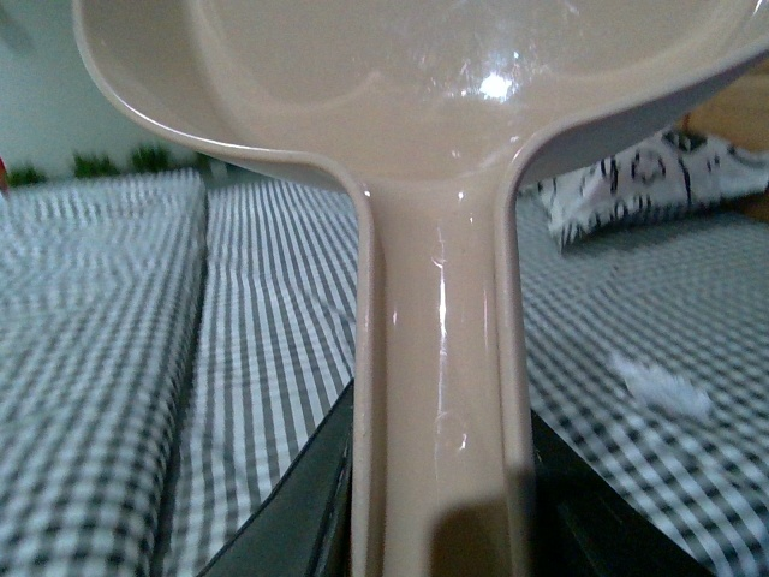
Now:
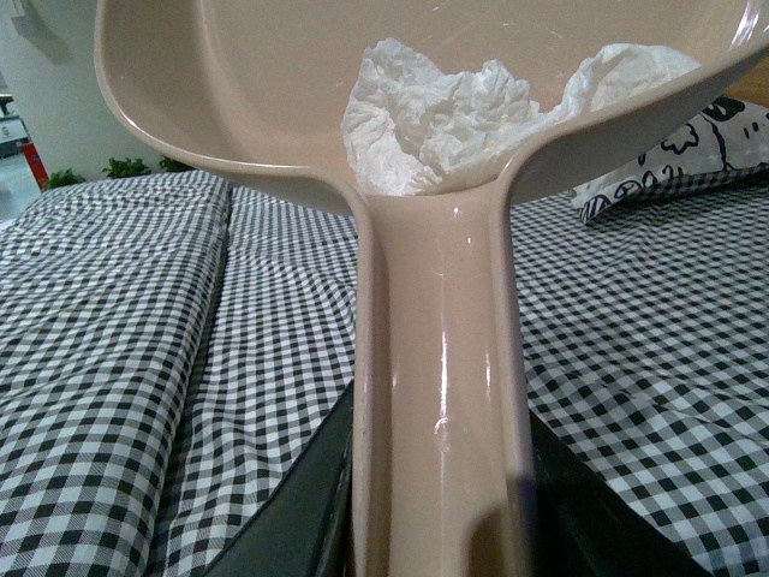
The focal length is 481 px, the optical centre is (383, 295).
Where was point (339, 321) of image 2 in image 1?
[324, 344]
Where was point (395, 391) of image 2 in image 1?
moved
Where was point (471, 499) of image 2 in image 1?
moved
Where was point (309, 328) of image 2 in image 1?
[294, 351]
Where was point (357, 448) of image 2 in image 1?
on the gripper
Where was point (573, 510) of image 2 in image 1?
on the gripper
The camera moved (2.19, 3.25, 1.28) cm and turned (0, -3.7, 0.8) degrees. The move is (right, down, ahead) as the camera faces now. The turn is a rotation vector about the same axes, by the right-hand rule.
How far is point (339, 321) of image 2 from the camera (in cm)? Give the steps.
Same point in image 1: (324, 344)
Lens distortion: small
Without the rotation = (324, 344) rotated by (0, 3.7, -0.8) degrees = (356, 344)
Disparity in y = 344 - 321 = 23 px
Pixels from centre = 344 - 295 = 49 px
Depth = (focal length * move down - pixels from centre * move ahead) / disparity = (481 * 3.25 - 49 * 1.28) / 23 = (1563.25 - 62.72) / 23 = 1500.53 / 23 = 65.2 cm
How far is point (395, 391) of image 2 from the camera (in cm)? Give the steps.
Same point in image 1: it moved, so can't triangulate
Depth by eye: about 8.5 cm
